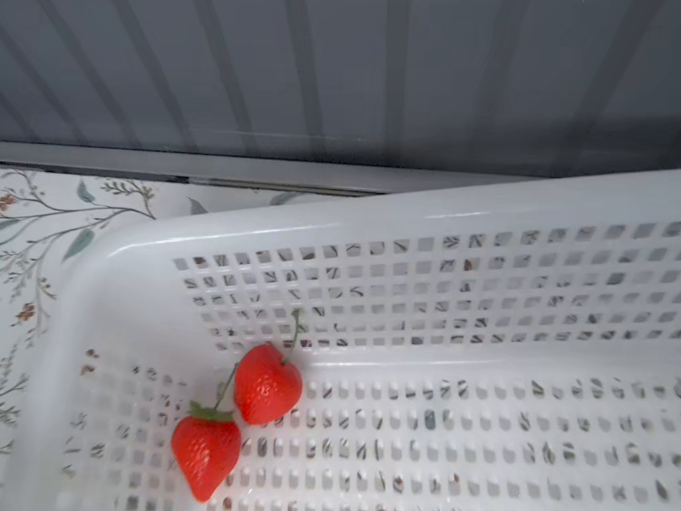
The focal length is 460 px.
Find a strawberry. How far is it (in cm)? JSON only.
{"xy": [207, 435], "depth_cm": 23.9}
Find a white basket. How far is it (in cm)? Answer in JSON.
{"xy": [627, 401], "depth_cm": 23.5}
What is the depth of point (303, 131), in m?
0.331
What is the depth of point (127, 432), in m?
0.225
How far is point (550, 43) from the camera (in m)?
0.231
